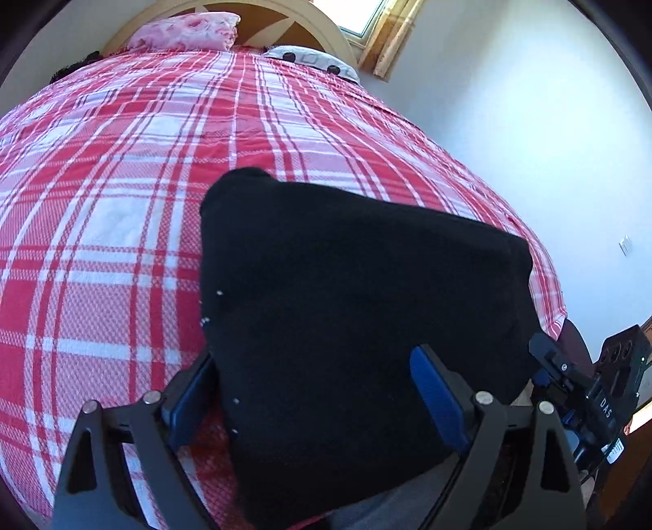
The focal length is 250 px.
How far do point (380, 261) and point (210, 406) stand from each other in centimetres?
10.3

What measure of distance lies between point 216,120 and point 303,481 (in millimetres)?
333

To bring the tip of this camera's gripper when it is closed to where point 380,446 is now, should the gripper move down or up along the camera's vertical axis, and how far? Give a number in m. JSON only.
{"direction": "down", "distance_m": 0.036}

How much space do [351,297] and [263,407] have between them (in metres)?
0.06

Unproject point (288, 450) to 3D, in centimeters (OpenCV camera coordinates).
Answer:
(-1.2, 6.6, 7.9)

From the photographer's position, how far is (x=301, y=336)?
0.10 metres

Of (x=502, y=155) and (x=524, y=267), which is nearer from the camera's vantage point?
(x=524, y=267)

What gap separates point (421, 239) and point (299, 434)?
115 millimetres

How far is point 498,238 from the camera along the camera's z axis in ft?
0.52

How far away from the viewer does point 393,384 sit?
0.10 m

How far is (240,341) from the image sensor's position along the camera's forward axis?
0.306ft

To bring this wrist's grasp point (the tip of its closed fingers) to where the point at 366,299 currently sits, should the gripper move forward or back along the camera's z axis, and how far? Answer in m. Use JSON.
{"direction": "back", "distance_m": 0.019}

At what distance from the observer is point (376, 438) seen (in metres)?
0.09

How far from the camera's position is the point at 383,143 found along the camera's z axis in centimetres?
35.1

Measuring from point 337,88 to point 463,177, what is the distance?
0.60 meters

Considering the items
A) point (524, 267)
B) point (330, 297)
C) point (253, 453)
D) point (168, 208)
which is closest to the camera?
point (253, 453)

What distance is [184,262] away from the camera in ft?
0.41

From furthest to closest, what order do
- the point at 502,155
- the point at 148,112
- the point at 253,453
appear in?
the point at 502,155 → the point at 148,112 → the point at 253,453

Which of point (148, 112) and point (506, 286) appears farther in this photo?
point (148, 112)

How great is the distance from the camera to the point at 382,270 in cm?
11.8

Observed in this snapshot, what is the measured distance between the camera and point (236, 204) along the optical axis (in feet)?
0.38

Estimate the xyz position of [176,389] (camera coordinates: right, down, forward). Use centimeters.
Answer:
(-5.0, 3.9, 7.1)

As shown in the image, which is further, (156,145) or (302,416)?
(156,145)

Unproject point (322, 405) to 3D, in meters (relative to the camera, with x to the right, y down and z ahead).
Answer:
(0.002, 0.050, 0.088)

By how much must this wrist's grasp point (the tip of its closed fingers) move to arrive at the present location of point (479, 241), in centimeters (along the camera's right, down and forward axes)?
(11.2, -6.0, 1.6)

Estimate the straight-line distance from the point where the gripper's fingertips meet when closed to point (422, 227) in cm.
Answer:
8.7

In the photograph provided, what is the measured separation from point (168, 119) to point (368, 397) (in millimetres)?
328
